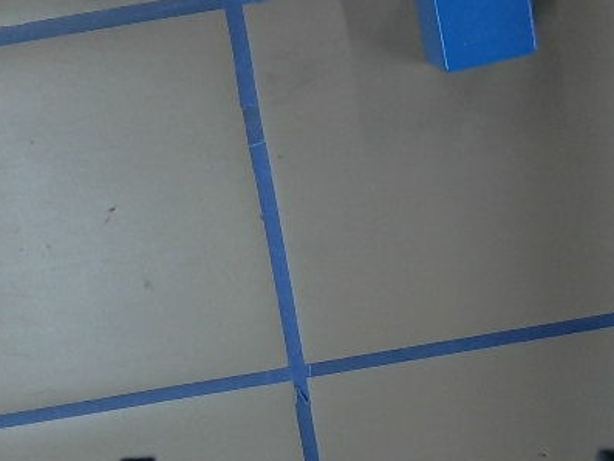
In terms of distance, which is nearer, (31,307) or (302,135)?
(302,135)

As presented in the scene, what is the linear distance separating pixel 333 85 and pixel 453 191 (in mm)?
100

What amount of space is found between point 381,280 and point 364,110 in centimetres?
11.0

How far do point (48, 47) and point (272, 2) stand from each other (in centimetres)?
12.9

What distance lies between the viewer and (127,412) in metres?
0.483

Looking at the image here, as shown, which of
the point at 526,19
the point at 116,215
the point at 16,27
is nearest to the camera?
the point at 526,19

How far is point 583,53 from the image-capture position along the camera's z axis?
0.420 metres

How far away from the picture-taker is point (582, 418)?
0.499 meters

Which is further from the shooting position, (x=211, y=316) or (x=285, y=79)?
(x=211, y=316)

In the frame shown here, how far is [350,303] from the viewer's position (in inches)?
18.28

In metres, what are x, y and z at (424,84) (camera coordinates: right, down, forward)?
(0.069, -0.086, 0.422)

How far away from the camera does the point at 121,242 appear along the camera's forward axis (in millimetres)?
445

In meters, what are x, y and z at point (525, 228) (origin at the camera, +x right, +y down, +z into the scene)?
(0.138, -0.001, 0.453)

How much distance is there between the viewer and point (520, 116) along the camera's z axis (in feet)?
1.412

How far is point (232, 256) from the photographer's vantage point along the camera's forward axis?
1.479 feet

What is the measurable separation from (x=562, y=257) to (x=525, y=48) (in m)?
0.153

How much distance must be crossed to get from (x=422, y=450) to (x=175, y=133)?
0.274 m

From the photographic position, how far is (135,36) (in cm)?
40.7

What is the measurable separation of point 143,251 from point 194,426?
12.8 centimetres

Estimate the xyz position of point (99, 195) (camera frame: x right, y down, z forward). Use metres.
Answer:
(-0.125, -0.021, 0.435)

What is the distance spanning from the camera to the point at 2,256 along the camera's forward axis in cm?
44.4

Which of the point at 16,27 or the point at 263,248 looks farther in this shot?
the point at 263,248

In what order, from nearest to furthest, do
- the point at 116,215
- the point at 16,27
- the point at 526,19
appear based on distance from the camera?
the point at 526,19, the point at 16,27, the point at 116,215
